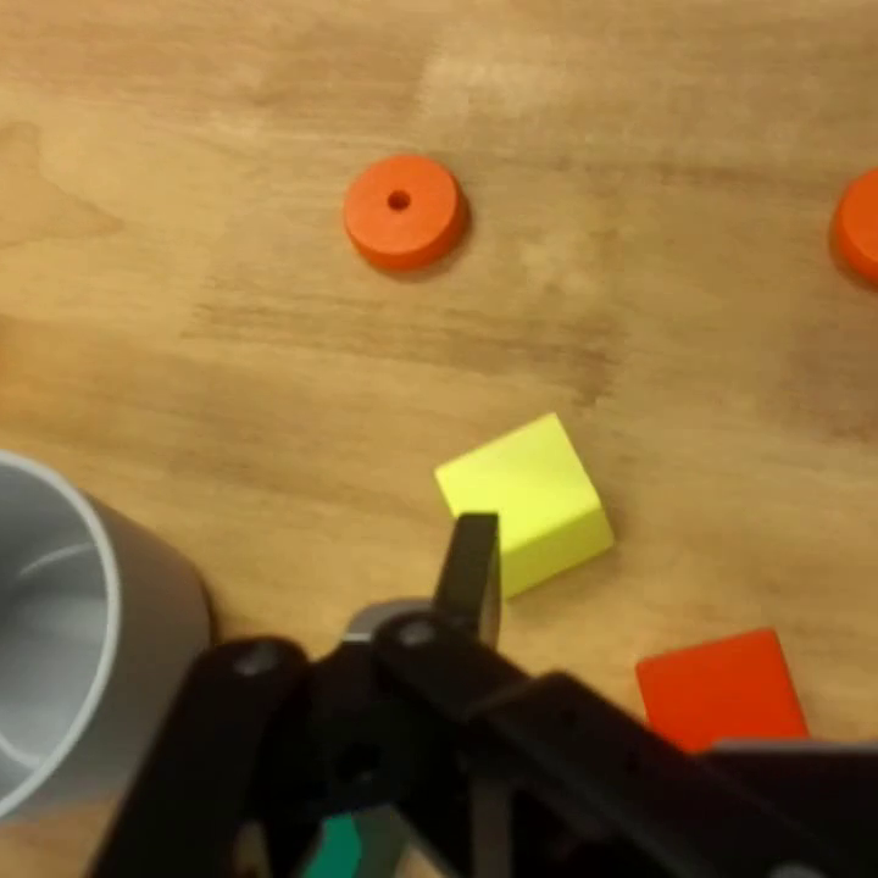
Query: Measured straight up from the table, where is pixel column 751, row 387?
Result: Around 0.000 metres.
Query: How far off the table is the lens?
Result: Around 0.240 metres.
